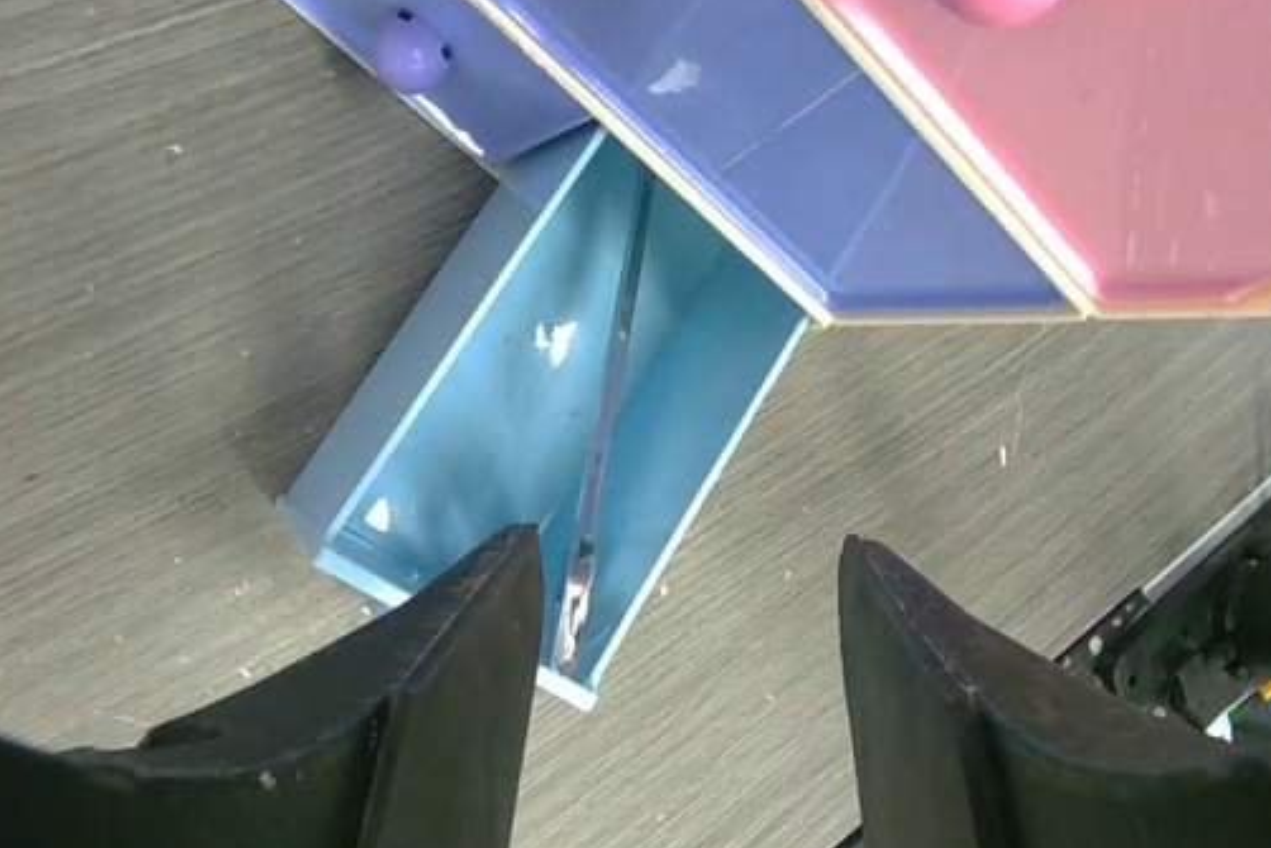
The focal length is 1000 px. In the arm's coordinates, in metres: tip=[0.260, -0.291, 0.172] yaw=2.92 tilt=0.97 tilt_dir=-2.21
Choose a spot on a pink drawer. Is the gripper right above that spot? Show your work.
Pink drawer: pixel (1208, 105)
Where the gripper would land: (416, 479)
Gap right in the picture ≈ 0.047 m
Gap up in the picture ≈ 0.062 m
Picture right, in the arm's axes = (cos(yaw), sin(yaw)) = (cos(2.92), sin(2.92)) = (-0.976, 0.220)
Picture up, in the arm's axes = (-sin(yaw), cos(yaw)) = (-0.220, -0.976)
Move = gap right × picture right + gap up × picture up = 0.047 × (-0.976, 0.220) + 0.062 × (-0.220, -0.976) = (-0.060, -0.050) m
Target = tip + move = (0.260, -0.291) + (-0.060, -0.050) = (0.200, -0.341) m
Distance to move = √((-0.060)² + (-0.050)²) = 0.078 m
Lined up (within 0.02 m)? 0.078 ≥ 0.02, so no
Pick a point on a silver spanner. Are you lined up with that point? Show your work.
Silver spanner: pixel (611, 396)
Where the gripper would land: (416, 479)
Gap right in the picture ≈ 0.049 m
Gap up in the picture ≈ 0.025 m
Picture right, in the arm's axes = (cos(yaw), sin(yaw)) = (cos(2.92), sin(2.92)) = (-0.976, 0.220)
Picture up, in the arm's axes = (-sin(yaw), cos(yaw)) = (-0.220, -0.976)
Move = gap right × picture right + gap up × picture up = 0.049 × (-0.976, 0.220) + 0.025 × (-0.220, -0.976) = (-0.053, -0.014) m
Target = tip + move = (0.260, -0.291) + (-0.053, -0.014) = (0.207, -0.305) m
Distance to move = √((-0.053)² + (-0.014)²) = 0.055 m
Lined up (within 0.02 m)? 0.055 ≥ 0.02, so no
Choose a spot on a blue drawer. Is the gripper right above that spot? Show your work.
Blue drawer: pixel (725, 79)
Where the gripper would land: (416, 479)
Gap right in the picture ≈ 0.023 m
Gap up in the picture ≈ 0.082 m
Picture right, in the arm's axes = (cos(yaw), sin(yaw)) = (cos(2.92), sin(2.92)) = (-0.976, 0.220)
Picture up, in the arm's axes = (-sin(yaw), cos(yaw)) = (-0.220, -0.976)
Move = gap right × picture right + gap up × picture up = 0.023 × (-0.976, 0.220) + 0.082 × (-0.220, -0.976) = (-0.040, -0.075) m
Target = tip + move = (0.260, -0.291) + (-0.040, -0.075) = (0.220, -0.366) m
Distance to move = √((-0.040)² + (-0.075)²) = 0.085 m
Lined up (within 0.02 m)? 0.085 ≥ 0.02, so no
